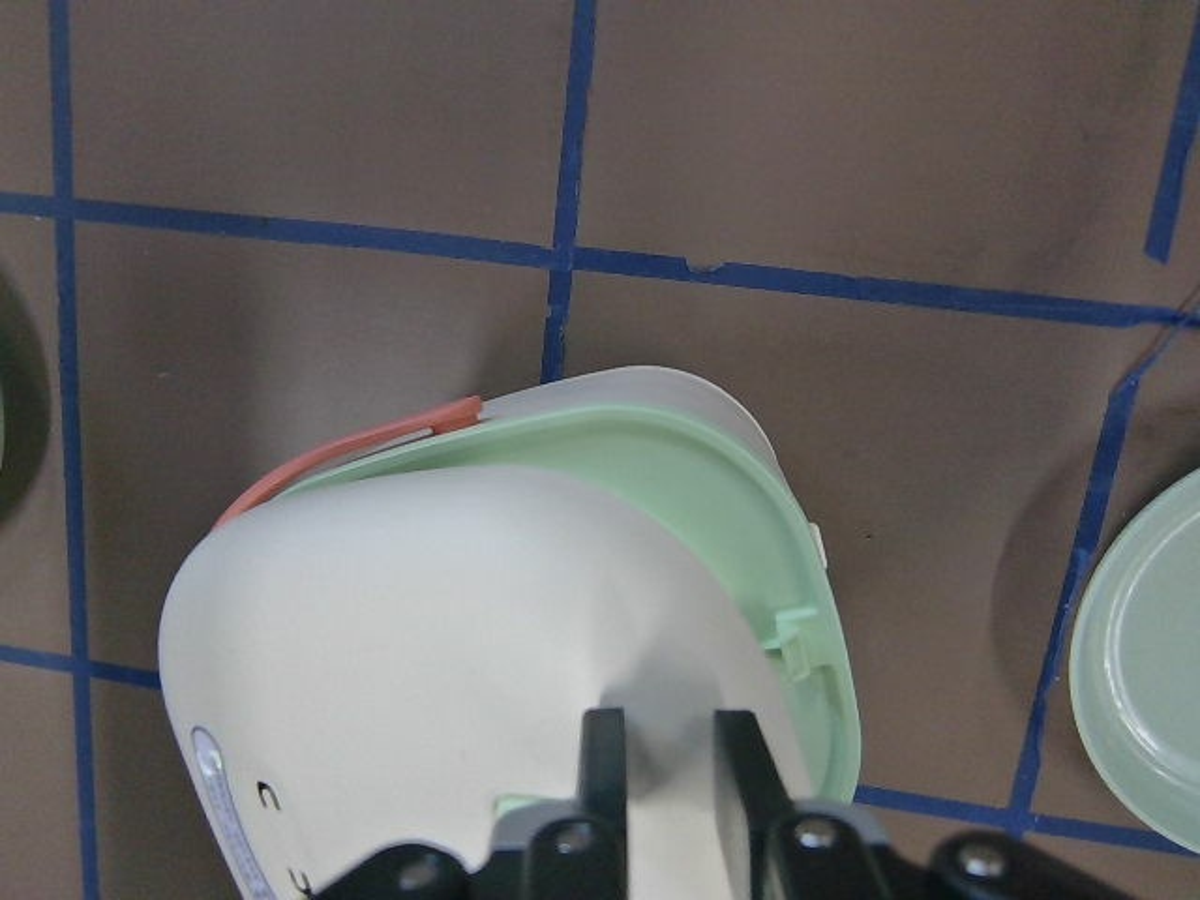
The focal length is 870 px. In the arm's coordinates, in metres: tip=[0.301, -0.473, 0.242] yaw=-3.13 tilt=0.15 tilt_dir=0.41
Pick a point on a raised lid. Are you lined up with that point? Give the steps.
Raised lid: at (434, 640)
Going straight down, the gripper lands at: (673, 742)
Error right in the image ≈ -0.054 m
Error up in the image ≈ 0.012 m
Image right, in the arm's axes = (cos(yaw), sin(yaw)) = (cos(-3.13), sin(-3.13)) = (-1.000, -0.012)
Image up, in the arm's axes = (-sin(yaw), cos(yaw)) = (0.012, -1.000)
Move = error right × image right + error up × image up = -0.054 × (-1.000, -0.012) + 0.012 × (0.012, -1.000) = (0.054, -0.011) m
Goal = tip + move = (0.301, -0.473) + (0.054, -0.011) = (0.355, -0.484) m
Length of the move = √(0.054² + (-0.011)²) = 0.055 m
Lined up (within 0.02 m)? 0.055 ≥ 0.02, so no
